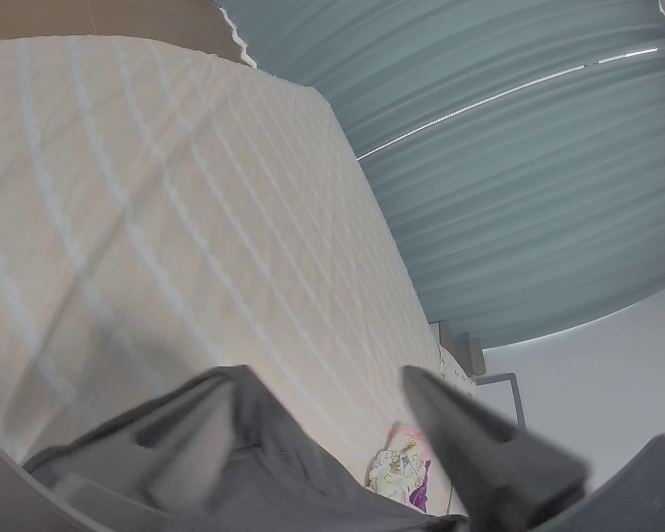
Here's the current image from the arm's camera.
pixel (x=266, y=97) distance from viewpoint (cm): 55.1
pixel (x=526, y=160) rearward offset from pixel (x=234, y=348) (cm): 76.2
range to pixel (x=389, y=424) (cm): 62.9
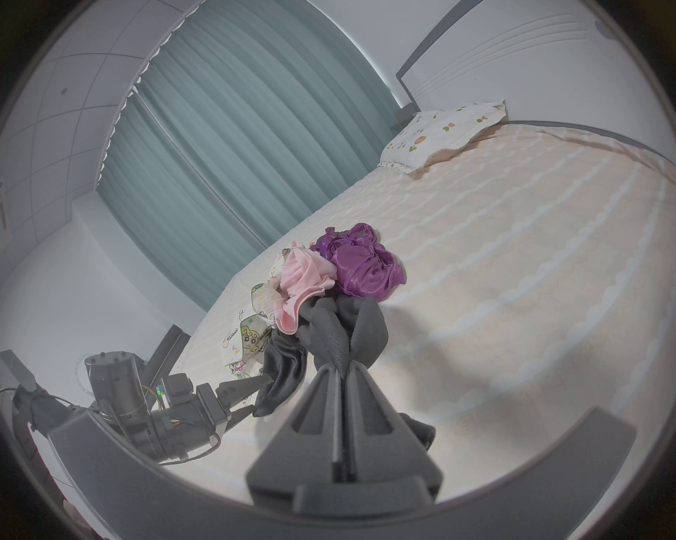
pixel (x=438, y=392) distance from viewpoint (cm): 13.6
range to pixel (x=352, y=171) (cm): 140.1
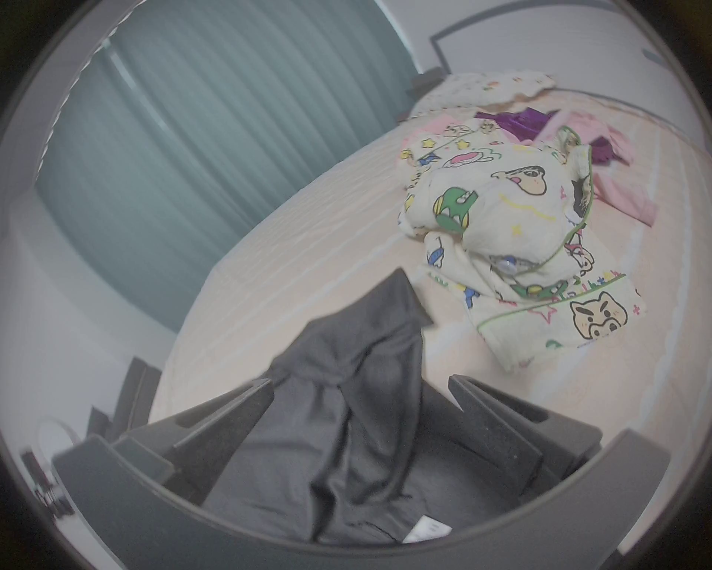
pixel (x=246, y=362) distance from viewpoint (cm): 26.5
range to pixel (x=237, y=367) (cm): 26.9
